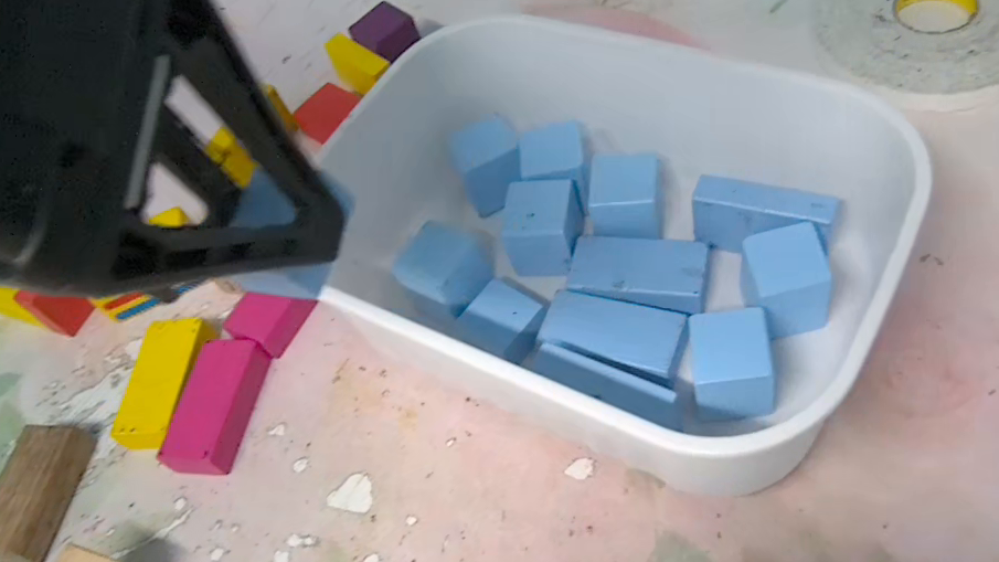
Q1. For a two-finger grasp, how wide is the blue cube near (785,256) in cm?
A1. Something like 3.4 centimetres.

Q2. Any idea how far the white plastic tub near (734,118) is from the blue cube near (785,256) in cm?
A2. roughly 7.1 centimetres

